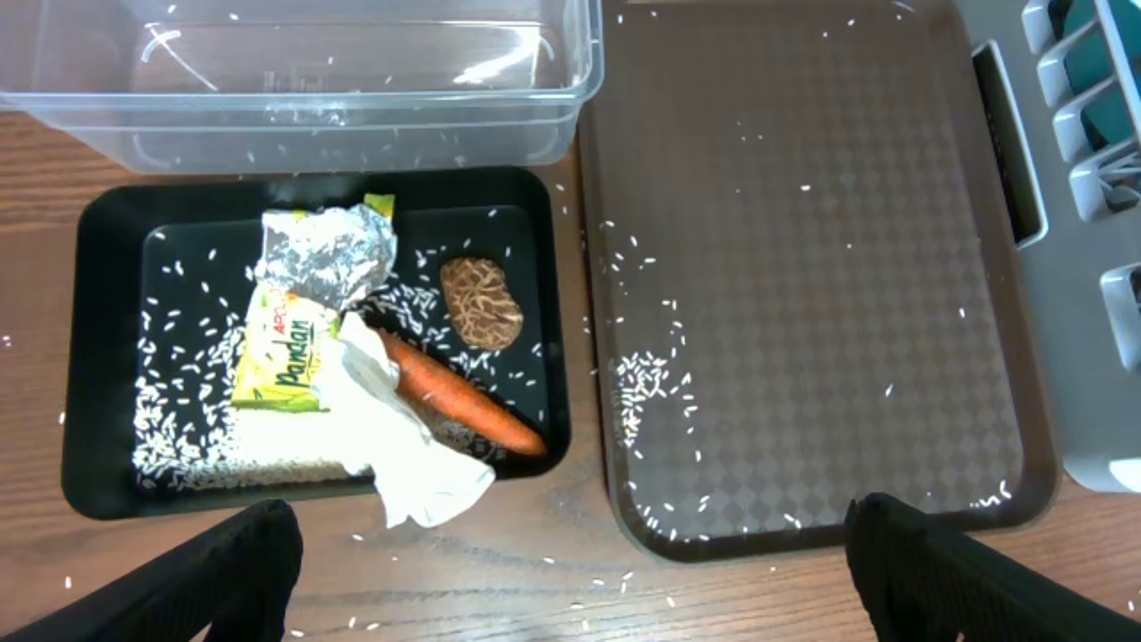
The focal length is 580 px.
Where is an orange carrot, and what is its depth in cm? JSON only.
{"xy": [467, 396], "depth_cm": 34.3}
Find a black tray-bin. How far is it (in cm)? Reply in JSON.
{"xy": [107, 357], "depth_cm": 33.5}
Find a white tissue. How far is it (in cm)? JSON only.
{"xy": [400, 455], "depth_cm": 29.4}
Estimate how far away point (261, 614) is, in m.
0.084
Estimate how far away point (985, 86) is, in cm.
42.2
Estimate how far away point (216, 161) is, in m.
0.354
